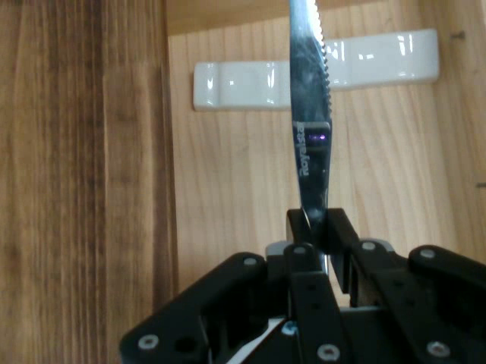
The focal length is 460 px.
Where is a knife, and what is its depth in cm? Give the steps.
Position in the image: (310, 114)
Edges: (292, 119), (330, 117)
Span in the image = √((330 − 292)² + (119 − 117)²) = 38 px
Real span ≈ 1.5 cm
Distance = focal length × real span ÷ span in the image = 460 × 1.5 ÷ 38 = 18.2 cm
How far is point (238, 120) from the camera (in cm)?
45.1
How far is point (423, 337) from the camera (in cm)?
9.5
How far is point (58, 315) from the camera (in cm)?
33.4
